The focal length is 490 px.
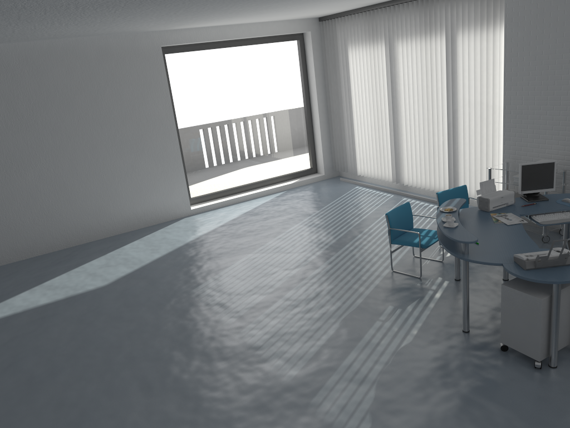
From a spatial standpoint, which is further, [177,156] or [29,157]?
[177,156]

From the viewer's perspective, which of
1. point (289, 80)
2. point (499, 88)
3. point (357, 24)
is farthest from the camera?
point (289, 80)

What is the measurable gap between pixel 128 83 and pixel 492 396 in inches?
274

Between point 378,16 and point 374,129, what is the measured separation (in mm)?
1932

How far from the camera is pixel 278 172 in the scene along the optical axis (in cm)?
1023

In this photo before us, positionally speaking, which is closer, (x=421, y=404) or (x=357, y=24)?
(x=421, y=404)

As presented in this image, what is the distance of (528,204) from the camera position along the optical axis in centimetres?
521

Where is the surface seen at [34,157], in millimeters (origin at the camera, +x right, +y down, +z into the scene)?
(-3851, -870, 7597)

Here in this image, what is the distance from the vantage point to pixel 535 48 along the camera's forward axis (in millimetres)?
6003

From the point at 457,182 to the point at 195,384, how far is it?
17.4 feet

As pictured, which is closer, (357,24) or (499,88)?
(499,88)

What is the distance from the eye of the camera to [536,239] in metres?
6.17

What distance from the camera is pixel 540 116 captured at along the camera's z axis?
6.16 meters

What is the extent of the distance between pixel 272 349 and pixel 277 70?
6.61 metres

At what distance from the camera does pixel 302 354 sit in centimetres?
441

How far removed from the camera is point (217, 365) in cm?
440

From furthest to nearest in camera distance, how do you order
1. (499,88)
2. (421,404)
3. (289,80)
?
1. (289,80)
2. (499,88)
3. (421,404)

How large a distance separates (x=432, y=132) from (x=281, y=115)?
3333 mm

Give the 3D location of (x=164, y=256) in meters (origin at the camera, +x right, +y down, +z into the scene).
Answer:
(-1.76, 0.61, 7.21)

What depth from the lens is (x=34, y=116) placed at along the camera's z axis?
24.6ft

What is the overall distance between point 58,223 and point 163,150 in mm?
2099

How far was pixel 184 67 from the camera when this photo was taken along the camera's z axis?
882 cm

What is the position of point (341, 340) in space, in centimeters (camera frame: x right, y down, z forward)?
(52, 116, 455)
